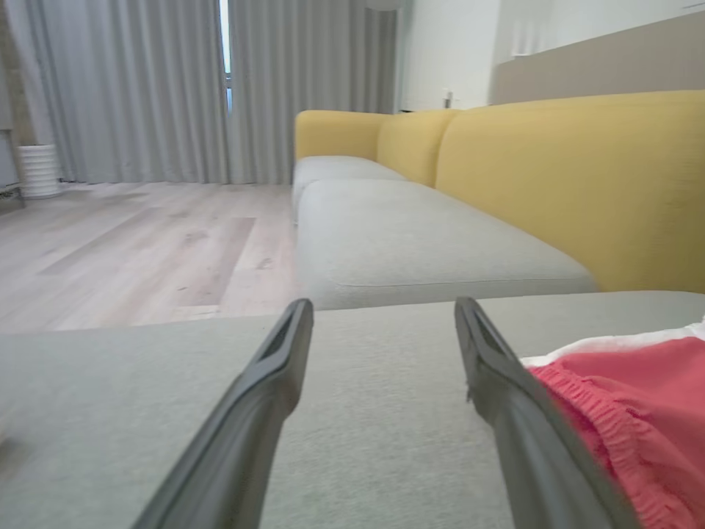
Looking through the camera, point (x=502, y=294) is about 24.0 inches away.
The distance from the shorts at (x=704, y=434) to the yellow backrest at (x=609, y=184) is 26.3 inches.
The z-distance from the camera to the shorts at (x=704, y=434) is 6.2 inches.
The distance from the camera to the yellow backrest at (x=609, y=184) is 26.7 inches.
The picture puts point (x=18, y=343) at a depth of 13.3 inches.
In this photo, of point (x=347, y=76) and point (x=160, y=279), the one closer to the camera is point (x=160, y=279).
The distance from the camera to point (x=305, y=43) comes out to 125.2 inches.
